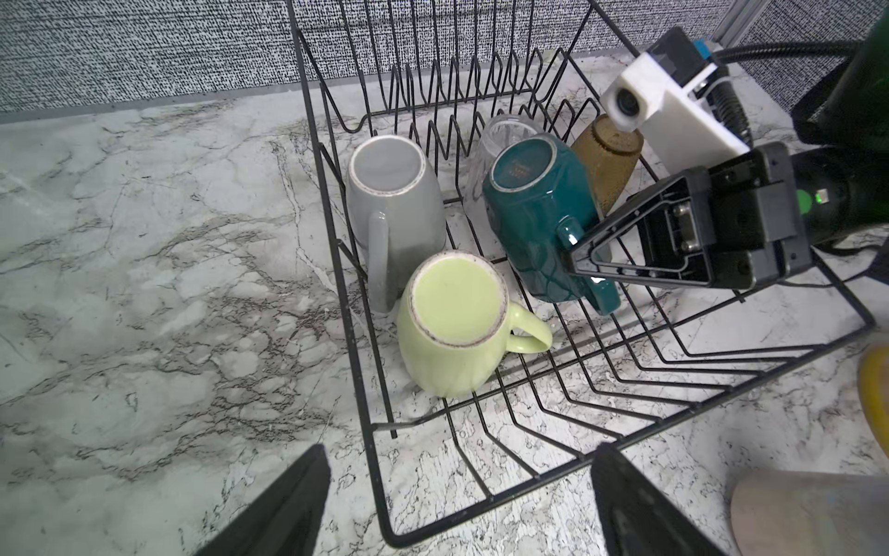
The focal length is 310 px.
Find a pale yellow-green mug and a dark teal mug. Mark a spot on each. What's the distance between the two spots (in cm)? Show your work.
Pale yellow-green mug: at (458, 313), depth ≈ 17.2 cm
Dark teal mug: at (541, 209), depth ≈ 19.3 cm
Offset across the image ≈ 7.8 cm
Depth offset = 19.3 − 17.2 = 2.1 cm
Total distance = √(offset across the image² + depth offset²) = √(7.8² + 2.1²) = 8.1 cm
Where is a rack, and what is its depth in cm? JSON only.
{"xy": [622, 379], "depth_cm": 29.4}
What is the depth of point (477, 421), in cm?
26.8
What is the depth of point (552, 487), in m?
0.253
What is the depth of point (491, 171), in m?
0.219
